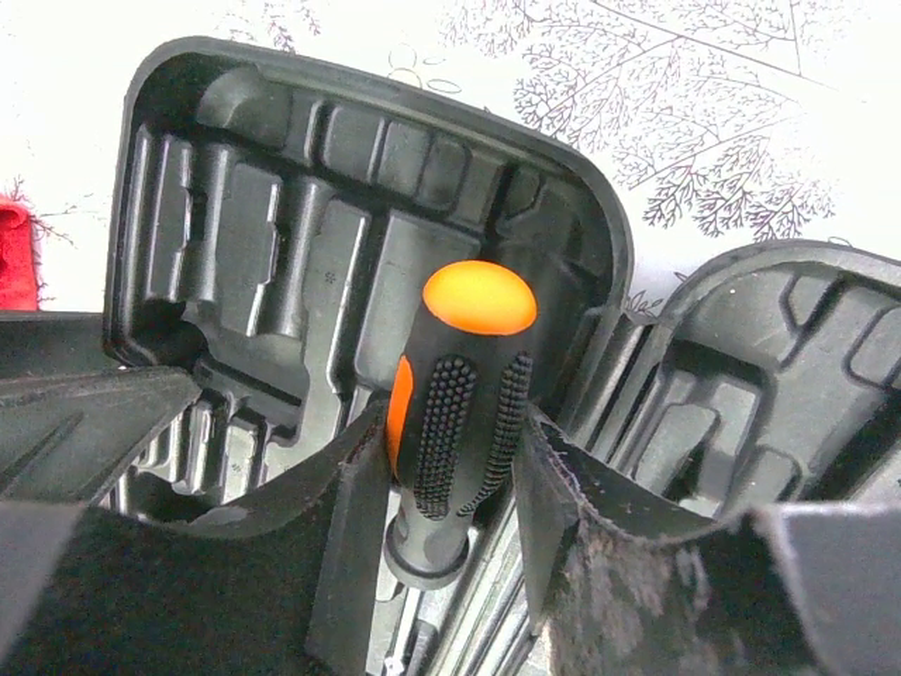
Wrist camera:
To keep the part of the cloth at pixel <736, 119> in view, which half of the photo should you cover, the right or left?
left

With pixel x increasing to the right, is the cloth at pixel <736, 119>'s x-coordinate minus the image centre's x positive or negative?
positive

